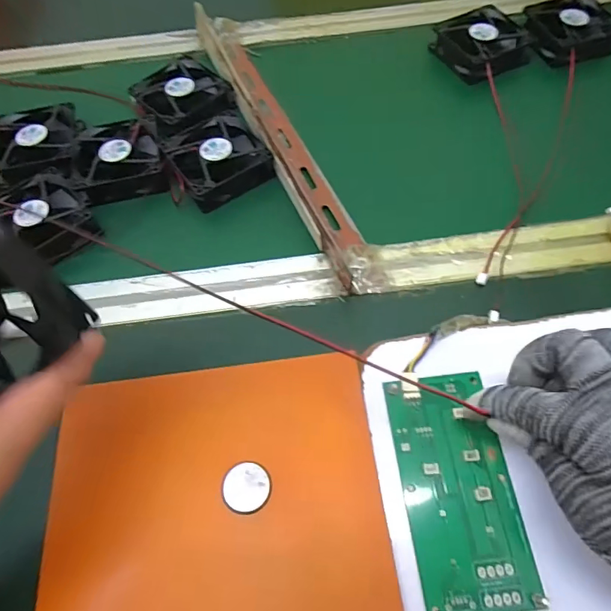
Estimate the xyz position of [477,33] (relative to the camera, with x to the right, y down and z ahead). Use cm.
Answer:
(18.2, -28.7, 48.2)

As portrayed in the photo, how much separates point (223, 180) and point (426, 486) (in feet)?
0.959

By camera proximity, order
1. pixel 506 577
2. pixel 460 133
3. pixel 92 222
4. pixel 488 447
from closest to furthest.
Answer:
pixel 506 577 < pixel 488 447 < pixel 92 222 < pixel 460 133

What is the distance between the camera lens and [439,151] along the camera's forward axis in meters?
0.556

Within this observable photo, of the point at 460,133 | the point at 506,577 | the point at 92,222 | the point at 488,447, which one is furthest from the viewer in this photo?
the point at 460,133

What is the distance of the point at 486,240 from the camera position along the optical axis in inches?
14.95

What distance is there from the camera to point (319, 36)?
530mm

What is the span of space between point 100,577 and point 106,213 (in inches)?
11.51

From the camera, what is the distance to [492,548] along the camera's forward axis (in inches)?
10.27

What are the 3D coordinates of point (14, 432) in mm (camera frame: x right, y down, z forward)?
(-115, 50, 180)

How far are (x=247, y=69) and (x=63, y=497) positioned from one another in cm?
44.7

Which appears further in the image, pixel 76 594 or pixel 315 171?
pixel 315 171

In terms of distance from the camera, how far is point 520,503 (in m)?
0.271

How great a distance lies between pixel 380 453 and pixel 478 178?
0.385 m

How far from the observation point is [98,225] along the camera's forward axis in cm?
41.3

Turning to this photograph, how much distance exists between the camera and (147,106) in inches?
18.03

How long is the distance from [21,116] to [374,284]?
0.386m

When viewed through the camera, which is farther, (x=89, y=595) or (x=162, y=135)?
(x=162, y=135)

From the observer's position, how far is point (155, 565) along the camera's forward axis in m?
0.271

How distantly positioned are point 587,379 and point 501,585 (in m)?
0.124

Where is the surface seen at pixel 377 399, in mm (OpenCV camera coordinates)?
(48, 63, 305)

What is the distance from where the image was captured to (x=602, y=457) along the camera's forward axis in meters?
0.206
